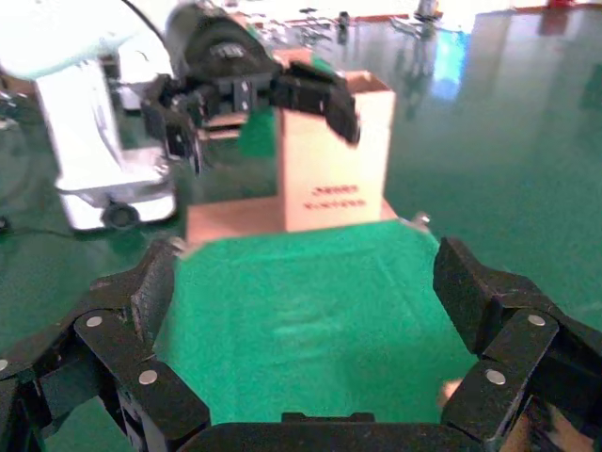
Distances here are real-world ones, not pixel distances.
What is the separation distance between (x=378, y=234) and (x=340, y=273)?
15.5cm

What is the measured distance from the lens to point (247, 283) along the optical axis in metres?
0.799

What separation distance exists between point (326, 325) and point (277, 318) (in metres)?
0.087

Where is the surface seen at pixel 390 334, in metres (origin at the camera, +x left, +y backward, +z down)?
(-0.152, -0.702, 0.185)

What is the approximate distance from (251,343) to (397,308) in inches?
10.57

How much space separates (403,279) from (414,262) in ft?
0.200

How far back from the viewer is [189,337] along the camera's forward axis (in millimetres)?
692

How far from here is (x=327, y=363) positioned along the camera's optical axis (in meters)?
0.657

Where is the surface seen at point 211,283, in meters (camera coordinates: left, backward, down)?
(0.178, -0.800, 0.114)

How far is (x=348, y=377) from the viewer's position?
63.8cm

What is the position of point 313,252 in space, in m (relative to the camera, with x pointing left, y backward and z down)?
(-0.026, -0.870, 0.057)

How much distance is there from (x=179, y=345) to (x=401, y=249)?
48.7 cm

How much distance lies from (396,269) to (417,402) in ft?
0.909

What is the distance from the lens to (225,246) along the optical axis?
0.893 m

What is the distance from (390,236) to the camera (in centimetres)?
91.4

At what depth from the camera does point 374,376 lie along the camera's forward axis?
0.640 m

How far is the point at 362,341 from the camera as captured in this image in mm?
692

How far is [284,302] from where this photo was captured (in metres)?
0.758
